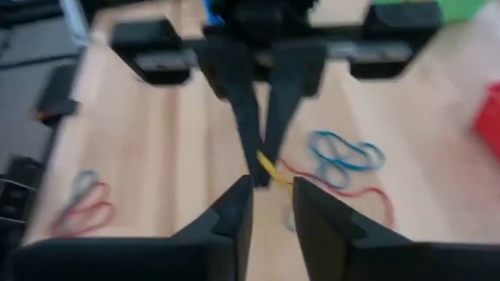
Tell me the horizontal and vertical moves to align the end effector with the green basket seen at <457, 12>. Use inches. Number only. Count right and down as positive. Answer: 11.3, -4.0
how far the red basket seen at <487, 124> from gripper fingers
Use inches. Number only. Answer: 11.8
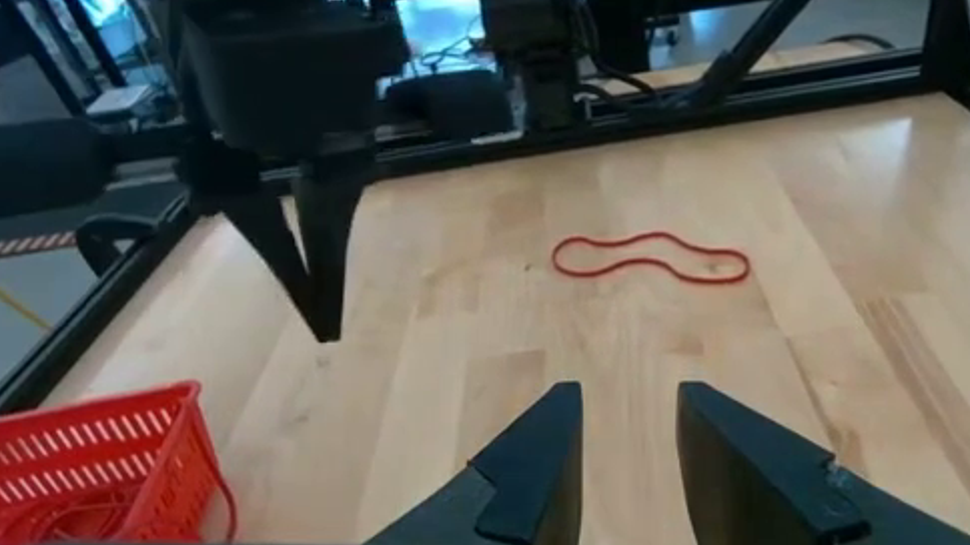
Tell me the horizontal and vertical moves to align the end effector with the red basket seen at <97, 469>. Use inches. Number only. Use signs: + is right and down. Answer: -10.6, 5.7
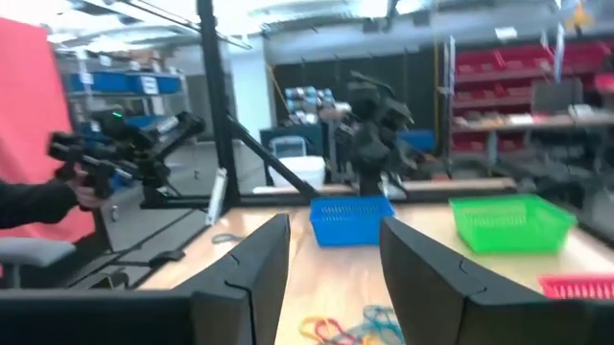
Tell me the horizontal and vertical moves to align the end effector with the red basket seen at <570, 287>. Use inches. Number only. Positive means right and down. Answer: 10.3, 6.6
